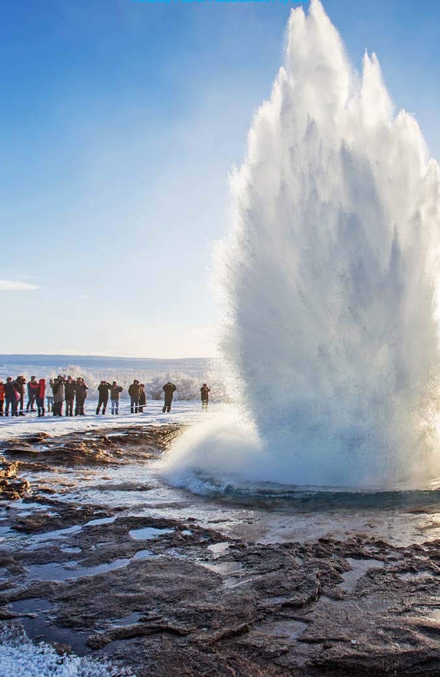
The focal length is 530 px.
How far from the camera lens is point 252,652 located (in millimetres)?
3548

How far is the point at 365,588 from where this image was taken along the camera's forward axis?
4632 mm

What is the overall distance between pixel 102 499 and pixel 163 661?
5228 millimetres

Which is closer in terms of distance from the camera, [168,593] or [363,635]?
[363,635]

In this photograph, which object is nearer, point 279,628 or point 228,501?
point 279,628

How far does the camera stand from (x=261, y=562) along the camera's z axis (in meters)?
5.33

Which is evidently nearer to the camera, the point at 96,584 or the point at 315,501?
the point at 96,584

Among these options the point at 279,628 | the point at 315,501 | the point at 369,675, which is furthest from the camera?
the point at 315,501

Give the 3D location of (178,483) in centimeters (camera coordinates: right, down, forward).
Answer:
(-77, 267, 970)

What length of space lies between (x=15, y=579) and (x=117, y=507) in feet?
9.52

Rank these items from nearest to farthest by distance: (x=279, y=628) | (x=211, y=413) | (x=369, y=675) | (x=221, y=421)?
(x=369, y=675)
(x=279, y=628)
(x=221, y=421)
(x=211, y=413)

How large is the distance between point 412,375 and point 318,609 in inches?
254

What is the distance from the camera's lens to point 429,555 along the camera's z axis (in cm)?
540

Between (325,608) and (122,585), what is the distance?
1820 millimetres

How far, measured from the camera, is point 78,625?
3979 mm

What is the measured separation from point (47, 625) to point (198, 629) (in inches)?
45.6

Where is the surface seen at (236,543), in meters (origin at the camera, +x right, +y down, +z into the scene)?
(0.18, 2.34, 6.00)

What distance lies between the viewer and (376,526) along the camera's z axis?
660 centimetres

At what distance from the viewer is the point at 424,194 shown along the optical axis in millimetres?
10950

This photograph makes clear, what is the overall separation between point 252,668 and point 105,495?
228 inches

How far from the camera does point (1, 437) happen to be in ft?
51.7

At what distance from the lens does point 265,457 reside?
10506mm

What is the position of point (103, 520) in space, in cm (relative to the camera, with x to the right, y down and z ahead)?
(-156, 245, 706)
